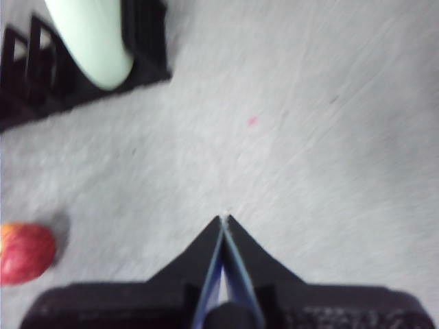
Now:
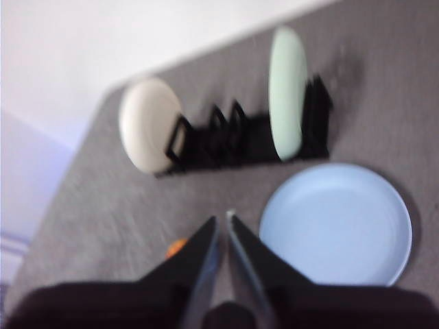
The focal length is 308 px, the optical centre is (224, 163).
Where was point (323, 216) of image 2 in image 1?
[175, 150]
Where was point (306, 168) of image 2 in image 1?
[149, 96]
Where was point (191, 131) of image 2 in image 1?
out of view
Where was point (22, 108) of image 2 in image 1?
out of view
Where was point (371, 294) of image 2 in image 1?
on the gripper
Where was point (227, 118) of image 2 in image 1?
[40, 47]
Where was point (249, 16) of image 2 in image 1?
out of view
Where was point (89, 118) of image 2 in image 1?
out of view
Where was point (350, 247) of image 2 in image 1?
[207, 179]
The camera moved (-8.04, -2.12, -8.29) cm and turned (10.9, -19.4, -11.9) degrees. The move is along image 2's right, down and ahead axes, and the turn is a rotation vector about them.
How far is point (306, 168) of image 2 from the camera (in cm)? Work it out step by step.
In image 1: (149, 96)
Lens distortion: small
Without the rotation = (149, 96) rotated by (-10.9, 19.4, 11.9) degrees = (264, 154)
Parallax in x = 264 - 306 = -42 px
Pixels from centre = 264 - 224 = 40 px
Depth = (focal length * move right - pixels from centre * move ahead) / parallax = (308 * (-8.04) - 40 * (-8.29)) / (-42) = (-2476.32 - (-331.6)) / (-42) = -2144.72 / (-42) = 51.1 cm
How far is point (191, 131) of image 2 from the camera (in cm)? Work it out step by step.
In image 1: out of view, so can't triangulate
Depth by eye ≈ 68.1 cm
